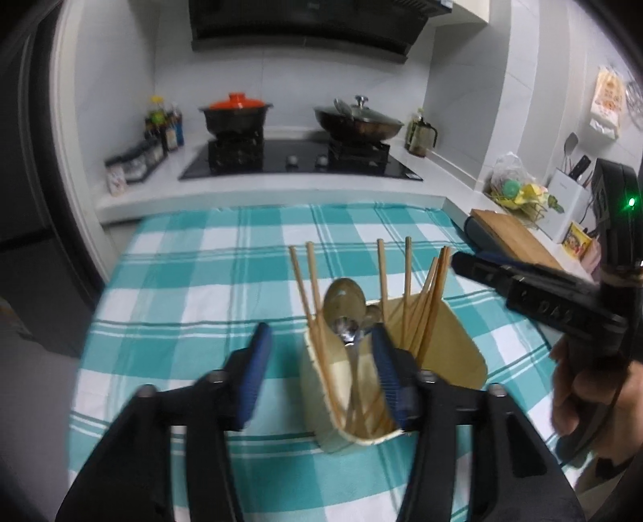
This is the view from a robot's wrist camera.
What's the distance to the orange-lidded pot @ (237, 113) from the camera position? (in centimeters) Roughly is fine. 62
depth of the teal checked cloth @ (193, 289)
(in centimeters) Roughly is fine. 39
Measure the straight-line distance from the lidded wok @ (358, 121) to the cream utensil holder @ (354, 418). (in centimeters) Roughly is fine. 74
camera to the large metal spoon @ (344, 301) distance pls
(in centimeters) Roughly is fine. 20
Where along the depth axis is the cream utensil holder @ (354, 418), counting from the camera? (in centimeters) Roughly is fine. 26
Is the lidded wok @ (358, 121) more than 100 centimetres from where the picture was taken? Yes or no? No.
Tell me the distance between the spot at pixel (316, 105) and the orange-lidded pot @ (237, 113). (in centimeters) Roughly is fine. 47
